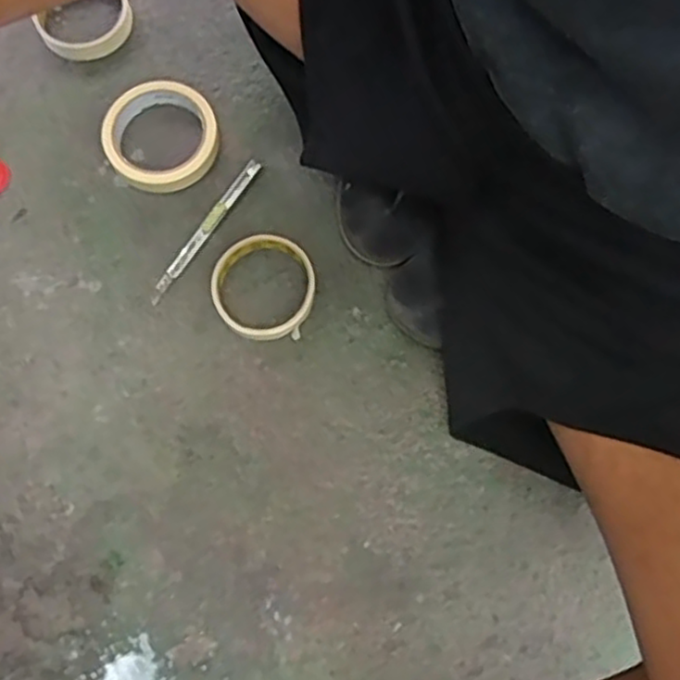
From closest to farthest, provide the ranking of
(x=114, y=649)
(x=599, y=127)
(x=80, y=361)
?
1. (x=599, y=127)
2. (x=114, y=649)
3. (x=80, y=361)

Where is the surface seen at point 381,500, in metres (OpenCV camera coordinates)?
(0.032, 0.127, 0.548)

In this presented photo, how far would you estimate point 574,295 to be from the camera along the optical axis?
0.43 meters

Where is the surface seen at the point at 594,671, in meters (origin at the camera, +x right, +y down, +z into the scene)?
(0.189, 0.247, 0.519)

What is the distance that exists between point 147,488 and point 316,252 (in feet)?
0.78

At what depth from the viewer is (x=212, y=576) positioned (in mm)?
531

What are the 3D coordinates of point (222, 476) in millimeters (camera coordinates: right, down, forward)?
(-93, 108, 550)

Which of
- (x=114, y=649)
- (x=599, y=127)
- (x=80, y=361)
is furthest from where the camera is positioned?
(x=80, y=361)

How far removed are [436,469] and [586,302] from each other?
0.19 m

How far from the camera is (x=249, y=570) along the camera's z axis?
53.4 cm

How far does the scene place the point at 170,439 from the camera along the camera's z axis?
0.56 m

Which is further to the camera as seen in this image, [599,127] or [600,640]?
[600,640]

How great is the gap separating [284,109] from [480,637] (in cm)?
47.3

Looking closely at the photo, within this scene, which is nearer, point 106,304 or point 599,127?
point 599,127

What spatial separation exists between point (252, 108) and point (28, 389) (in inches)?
12.27

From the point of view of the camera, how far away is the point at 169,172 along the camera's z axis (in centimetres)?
59.6

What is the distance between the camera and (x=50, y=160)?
611 millimetres

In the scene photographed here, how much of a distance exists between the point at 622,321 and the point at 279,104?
0.37 metres

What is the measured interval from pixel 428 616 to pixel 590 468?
7.85 inches

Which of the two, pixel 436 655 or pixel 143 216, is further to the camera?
pixel 143 216

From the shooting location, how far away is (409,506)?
54.8 cm

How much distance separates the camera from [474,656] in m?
0.52

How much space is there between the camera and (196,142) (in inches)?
24.53
